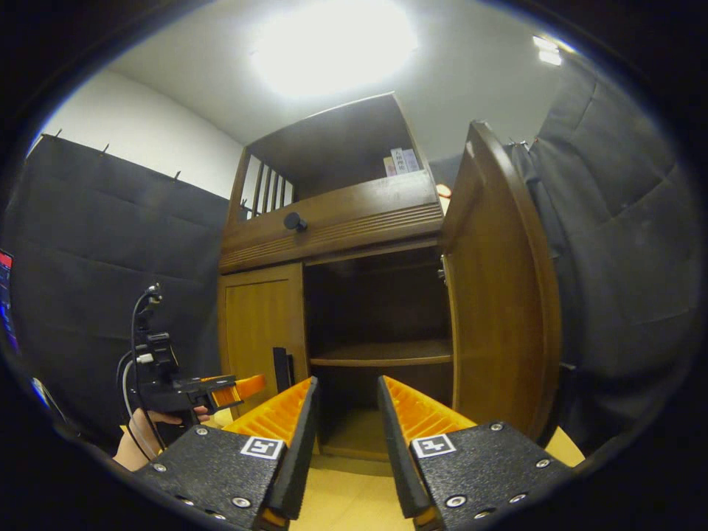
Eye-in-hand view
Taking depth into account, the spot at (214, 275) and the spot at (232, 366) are 36 in apart.
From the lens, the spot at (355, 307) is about 32 in away.
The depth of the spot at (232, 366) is 18 in.
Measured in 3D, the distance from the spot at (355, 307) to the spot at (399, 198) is 20 in.
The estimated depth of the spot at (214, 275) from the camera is 47 in.
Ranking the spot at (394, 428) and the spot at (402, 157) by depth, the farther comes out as the spot at (402, 157).
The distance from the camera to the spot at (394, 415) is 4 in.
